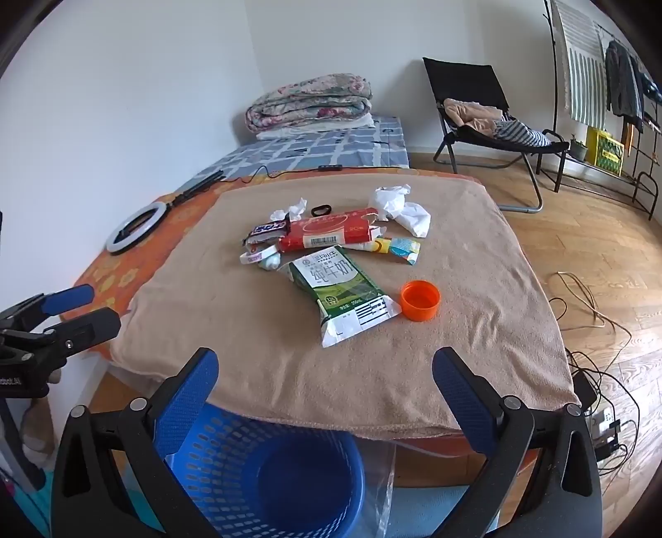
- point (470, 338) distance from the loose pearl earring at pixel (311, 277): Not found
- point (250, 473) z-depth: 372 mm
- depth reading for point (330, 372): 242 mm
